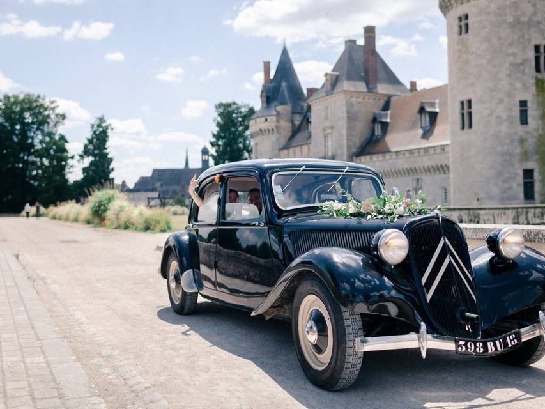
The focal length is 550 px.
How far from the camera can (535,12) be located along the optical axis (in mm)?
29983

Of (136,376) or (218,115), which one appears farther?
(218,115)

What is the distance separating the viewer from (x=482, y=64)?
31.2 meters

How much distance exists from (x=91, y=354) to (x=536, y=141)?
3063 centimetres

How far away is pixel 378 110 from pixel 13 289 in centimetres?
5012

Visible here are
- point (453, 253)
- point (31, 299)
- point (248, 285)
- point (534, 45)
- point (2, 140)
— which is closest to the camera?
point (453, 253)

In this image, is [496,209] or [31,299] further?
[496,209]

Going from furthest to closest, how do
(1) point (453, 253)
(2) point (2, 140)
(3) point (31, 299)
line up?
(2) point (2, 140)
(3) point (31, 299)
(1) point (453, 253)

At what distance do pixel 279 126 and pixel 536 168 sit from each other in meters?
41.5

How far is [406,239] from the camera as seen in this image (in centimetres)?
424

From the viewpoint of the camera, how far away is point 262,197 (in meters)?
5.72

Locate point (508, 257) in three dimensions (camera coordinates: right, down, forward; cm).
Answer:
(208, 46, 485)

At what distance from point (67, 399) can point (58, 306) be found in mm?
4382

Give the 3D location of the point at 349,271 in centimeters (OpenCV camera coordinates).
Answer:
(58, 50, 416)

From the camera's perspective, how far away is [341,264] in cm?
422

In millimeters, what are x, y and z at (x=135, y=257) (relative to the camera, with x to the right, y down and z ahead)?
(-3759, 1443, 15196)

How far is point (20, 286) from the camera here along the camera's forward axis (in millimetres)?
9404

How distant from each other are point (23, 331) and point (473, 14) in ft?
104

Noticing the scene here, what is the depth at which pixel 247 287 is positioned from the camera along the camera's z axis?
18.9 feet

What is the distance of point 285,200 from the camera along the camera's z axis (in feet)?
18.6

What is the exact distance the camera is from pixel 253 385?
443cm

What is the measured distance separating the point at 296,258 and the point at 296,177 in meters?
1.44

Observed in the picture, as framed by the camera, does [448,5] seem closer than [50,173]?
Yes
